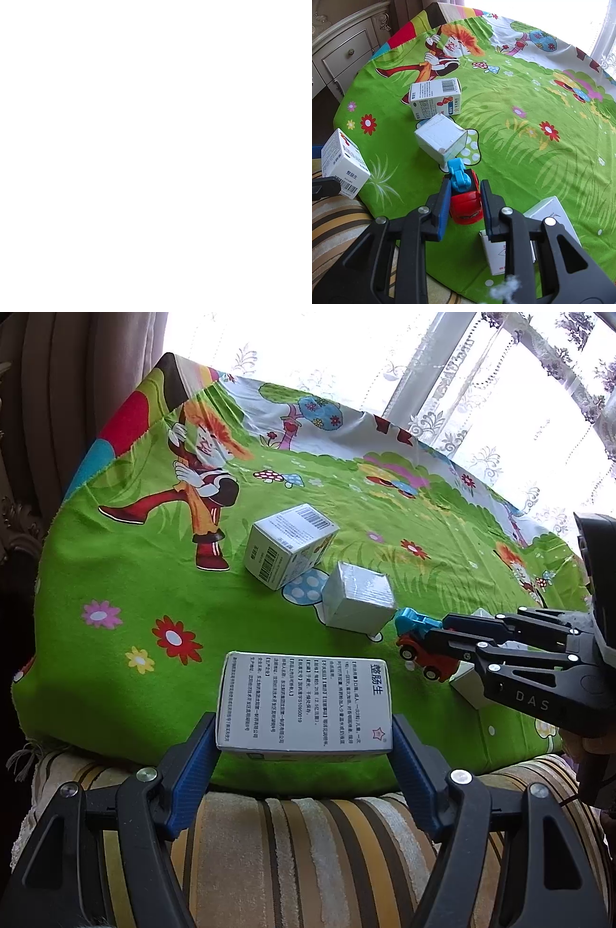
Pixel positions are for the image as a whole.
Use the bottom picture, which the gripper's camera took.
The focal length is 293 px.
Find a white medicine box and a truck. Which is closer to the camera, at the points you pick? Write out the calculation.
White medicine box: at (305, 705), depth ~ 10.7 cm
Truck: at (424, 656), depth ~ 20.9 cm
Comparison: 10.7 < 20.9
Answer: white medicine box
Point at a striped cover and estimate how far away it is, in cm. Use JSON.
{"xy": [308, 843], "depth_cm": 11.1}
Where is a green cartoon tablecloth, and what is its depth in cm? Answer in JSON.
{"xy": [118, 559], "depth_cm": 15.6}
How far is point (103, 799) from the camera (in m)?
0.063
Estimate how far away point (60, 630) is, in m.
0.121
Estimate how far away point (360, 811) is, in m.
0.140
